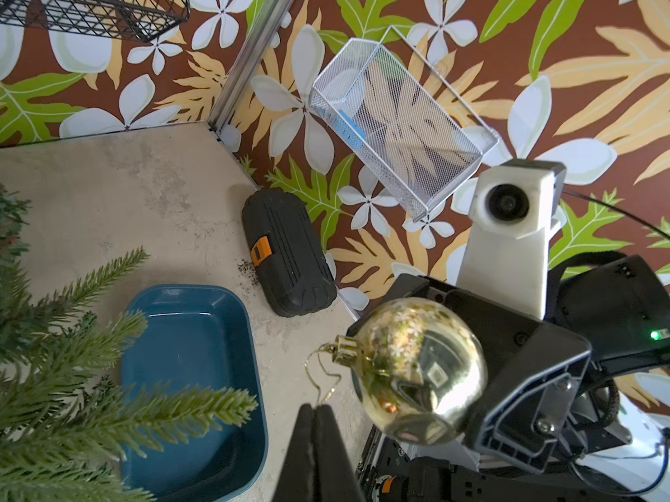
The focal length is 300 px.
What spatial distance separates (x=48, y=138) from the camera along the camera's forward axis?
44.9cm

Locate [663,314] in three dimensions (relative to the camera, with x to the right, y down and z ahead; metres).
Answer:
(0.195, 0.036, 0.194)

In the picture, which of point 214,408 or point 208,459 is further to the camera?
point 208,459

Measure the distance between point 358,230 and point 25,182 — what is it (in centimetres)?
57.7

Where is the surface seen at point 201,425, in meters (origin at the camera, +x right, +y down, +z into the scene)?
(-0.056, 0.067, 0.121)

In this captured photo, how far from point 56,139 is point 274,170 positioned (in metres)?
0.415

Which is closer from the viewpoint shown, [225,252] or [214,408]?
[214,408]

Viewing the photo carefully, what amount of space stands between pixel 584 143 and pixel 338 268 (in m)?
0.506

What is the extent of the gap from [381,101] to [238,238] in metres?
0.369

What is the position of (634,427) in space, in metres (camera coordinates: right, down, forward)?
(0.244, 0.136, 0.265)

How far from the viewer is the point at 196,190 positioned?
0.582m

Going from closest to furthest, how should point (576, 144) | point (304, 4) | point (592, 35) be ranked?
1. point (592, 35)
2. point (576, 144)
3. point (304, 4)

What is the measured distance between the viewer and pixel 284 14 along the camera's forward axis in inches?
23.44

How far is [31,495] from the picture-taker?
4.34 inches

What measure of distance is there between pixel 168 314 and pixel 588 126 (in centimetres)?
66.7

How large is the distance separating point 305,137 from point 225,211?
0.237 metres

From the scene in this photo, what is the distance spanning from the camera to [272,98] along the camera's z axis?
2.219ft

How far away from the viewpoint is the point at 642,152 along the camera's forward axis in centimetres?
45.3

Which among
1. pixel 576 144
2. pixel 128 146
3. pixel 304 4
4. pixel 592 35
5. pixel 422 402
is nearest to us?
pixel 422 402

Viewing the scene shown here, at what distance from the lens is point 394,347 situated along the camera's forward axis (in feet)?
0.397

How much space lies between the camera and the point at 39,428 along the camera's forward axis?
11.3cm

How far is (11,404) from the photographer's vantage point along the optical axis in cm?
10.9
